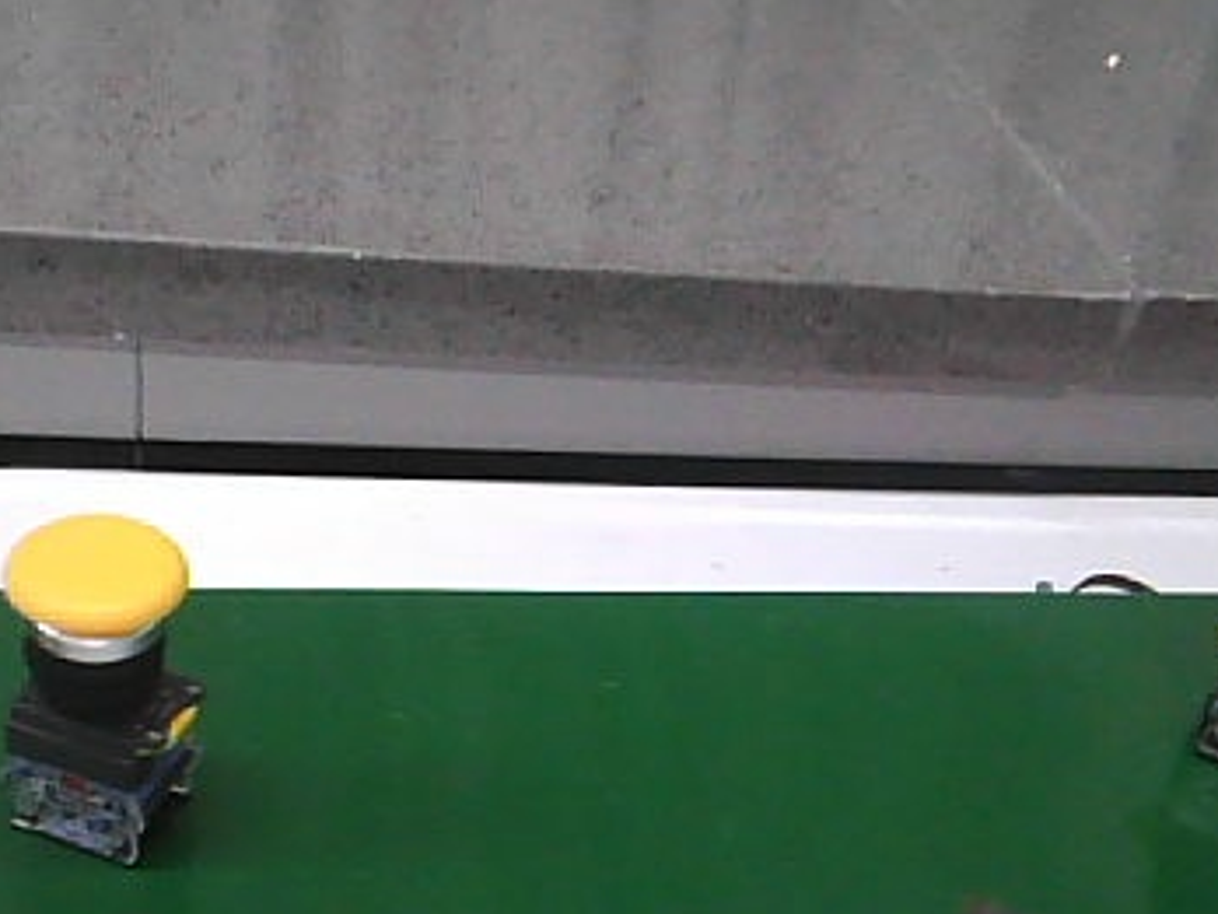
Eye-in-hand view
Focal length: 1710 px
- In a left-right mirrored copy of this photo, which side shows the yellow button seen at (96,579), left or right?
= right
- Would the yellow button seen at (96,579) be on the right or left hand side of a person facing the camera head-on?
= right
